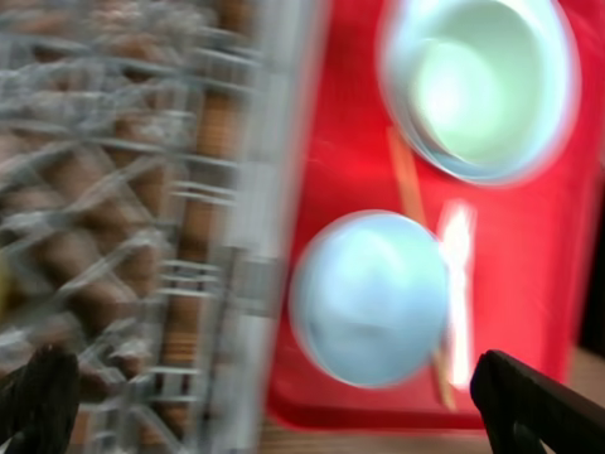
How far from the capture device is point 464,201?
0.358 meters

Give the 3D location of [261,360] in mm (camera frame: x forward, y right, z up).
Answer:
(197, -20, -65)

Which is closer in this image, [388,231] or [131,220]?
[131,220]

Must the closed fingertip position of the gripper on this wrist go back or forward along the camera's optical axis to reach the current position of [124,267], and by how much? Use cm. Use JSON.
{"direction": "forward", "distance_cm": 17.0}

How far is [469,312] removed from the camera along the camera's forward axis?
363mm

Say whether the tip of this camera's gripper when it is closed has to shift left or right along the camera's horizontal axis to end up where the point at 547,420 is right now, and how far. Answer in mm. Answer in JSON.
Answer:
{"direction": "right", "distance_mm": 49}

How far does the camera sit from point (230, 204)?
0.894ft

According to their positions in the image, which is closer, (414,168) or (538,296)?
(414,168)

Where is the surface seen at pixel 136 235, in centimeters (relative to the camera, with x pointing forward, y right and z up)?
(26.7, -11.1, -0.6)

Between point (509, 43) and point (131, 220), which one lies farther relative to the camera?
point (509, 43)

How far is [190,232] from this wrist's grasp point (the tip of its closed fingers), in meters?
0.200

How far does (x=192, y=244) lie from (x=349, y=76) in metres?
0.175

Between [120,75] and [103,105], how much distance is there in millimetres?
22

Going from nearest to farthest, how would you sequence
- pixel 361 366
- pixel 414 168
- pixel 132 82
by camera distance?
1. pixel 132 82
2. pixel 361 366
3. pixel 414 168

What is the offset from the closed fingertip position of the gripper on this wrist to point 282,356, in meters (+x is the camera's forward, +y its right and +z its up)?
(0.211, -0.008, -0.063)

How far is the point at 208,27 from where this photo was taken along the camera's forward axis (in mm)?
274

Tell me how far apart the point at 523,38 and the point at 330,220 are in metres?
0.233

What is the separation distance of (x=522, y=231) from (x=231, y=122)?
278mm

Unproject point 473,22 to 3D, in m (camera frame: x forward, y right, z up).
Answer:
(0.323, 0.132, 0.159)

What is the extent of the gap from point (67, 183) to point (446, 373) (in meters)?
0.328

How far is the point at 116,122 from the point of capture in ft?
0.834

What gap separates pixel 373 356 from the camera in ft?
0.998

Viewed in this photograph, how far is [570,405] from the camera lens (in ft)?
0.227

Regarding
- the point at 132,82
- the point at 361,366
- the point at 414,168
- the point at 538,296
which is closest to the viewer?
the point at 132,82

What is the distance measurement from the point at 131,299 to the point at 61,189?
84mm

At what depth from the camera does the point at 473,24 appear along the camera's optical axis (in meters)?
0.327

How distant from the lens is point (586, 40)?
402 millimetres
